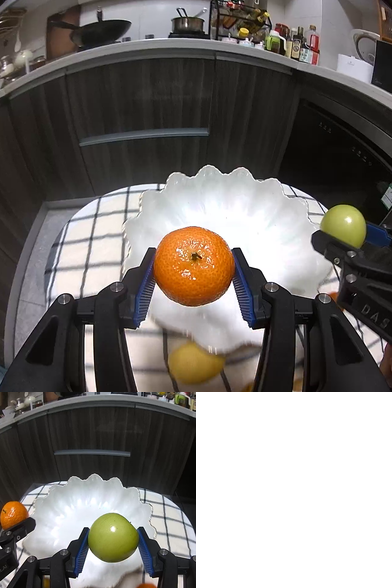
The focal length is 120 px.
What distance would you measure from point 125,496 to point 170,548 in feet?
0.576

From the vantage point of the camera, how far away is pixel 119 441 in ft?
2.315

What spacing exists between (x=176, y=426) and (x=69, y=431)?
2.305 ft

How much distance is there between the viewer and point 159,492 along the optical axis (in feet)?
2.889

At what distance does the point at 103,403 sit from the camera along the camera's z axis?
0.557 m

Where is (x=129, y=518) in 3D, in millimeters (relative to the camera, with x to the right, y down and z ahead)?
(75, 68, 270)

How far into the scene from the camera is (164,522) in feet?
0.885

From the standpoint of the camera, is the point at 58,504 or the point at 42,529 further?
the point at 58,504

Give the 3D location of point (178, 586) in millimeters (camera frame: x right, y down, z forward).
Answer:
(163, 204, 135)

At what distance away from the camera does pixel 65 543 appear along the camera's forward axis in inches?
9.78

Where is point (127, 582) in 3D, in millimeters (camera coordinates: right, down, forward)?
(53, 184, 172)

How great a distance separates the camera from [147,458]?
0.726 meters

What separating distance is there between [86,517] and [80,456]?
631mm

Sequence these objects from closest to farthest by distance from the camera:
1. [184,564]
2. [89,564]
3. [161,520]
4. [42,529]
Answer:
1. [184,564]
2. [89,564]
3. [42,529]
4. [161,520]

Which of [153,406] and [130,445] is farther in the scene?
[130,445]

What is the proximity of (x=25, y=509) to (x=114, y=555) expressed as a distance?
0.126 metres

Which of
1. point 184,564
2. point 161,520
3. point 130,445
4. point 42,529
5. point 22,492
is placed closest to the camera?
point 184,564

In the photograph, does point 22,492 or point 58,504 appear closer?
point 58,504

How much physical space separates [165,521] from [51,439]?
88.5 centimetres

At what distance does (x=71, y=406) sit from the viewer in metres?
0.600

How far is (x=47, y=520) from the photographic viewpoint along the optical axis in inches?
10.87

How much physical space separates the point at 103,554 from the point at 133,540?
1.04 inches

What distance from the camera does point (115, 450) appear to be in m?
0.753
